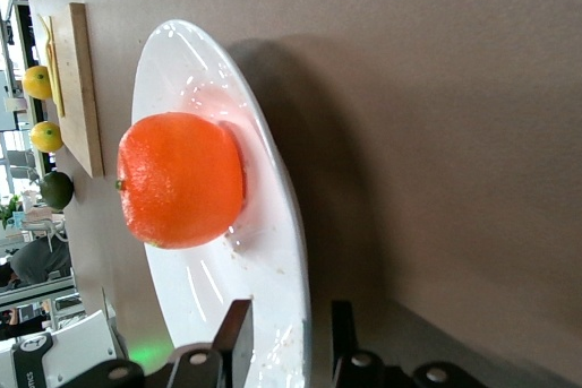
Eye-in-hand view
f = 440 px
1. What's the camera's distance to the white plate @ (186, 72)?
243 millimetres.
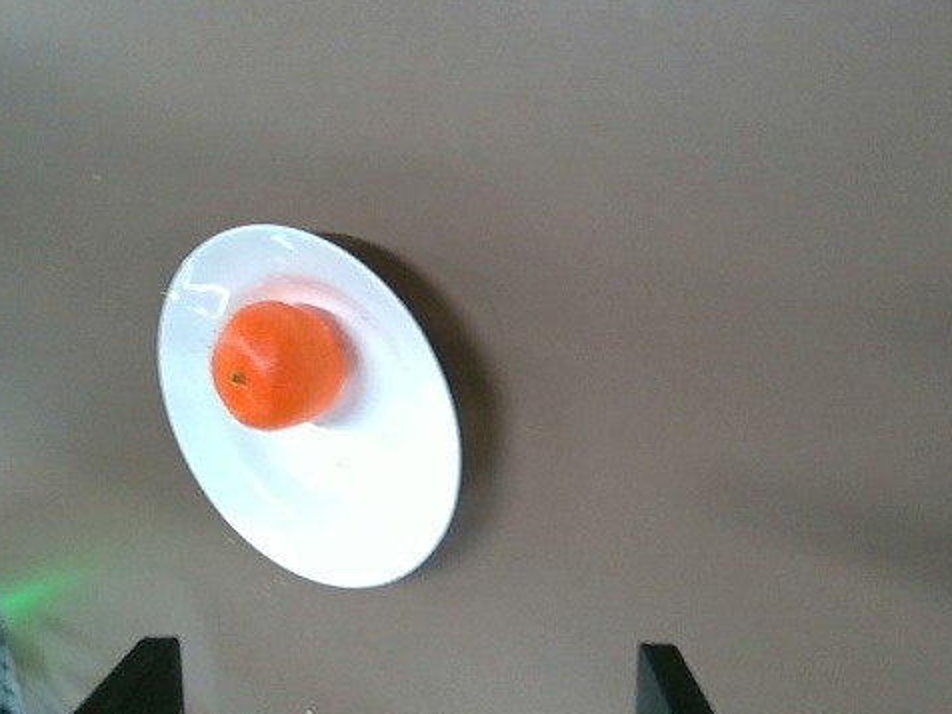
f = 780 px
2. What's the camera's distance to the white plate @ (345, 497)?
491 millimetres.
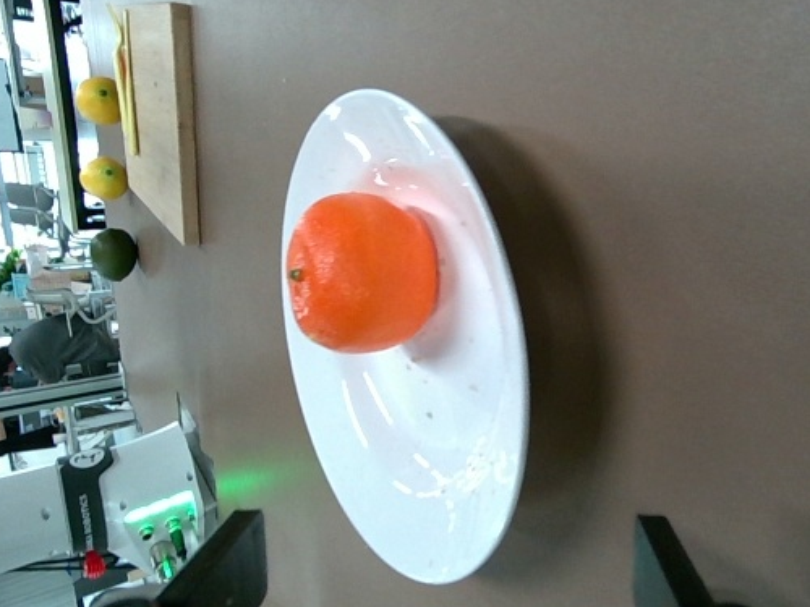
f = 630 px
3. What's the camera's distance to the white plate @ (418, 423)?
326 millimetres.
